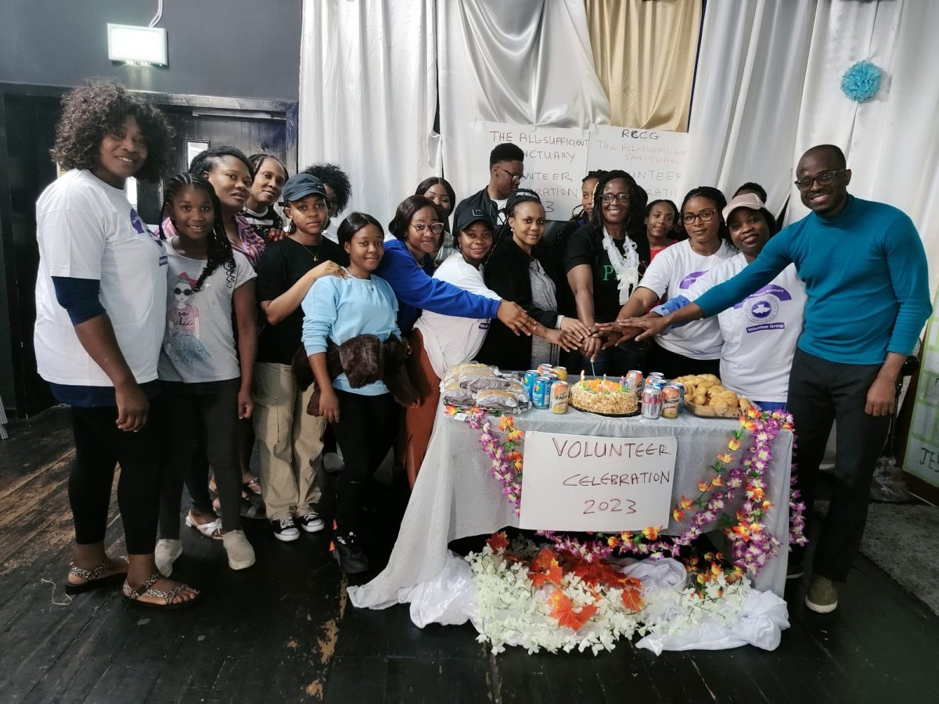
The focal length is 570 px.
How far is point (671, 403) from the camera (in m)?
1.897
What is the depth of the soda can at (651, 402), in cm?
187.9
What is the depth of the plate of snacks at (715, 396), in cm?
193.5
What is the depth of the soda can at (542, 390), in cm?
193.7
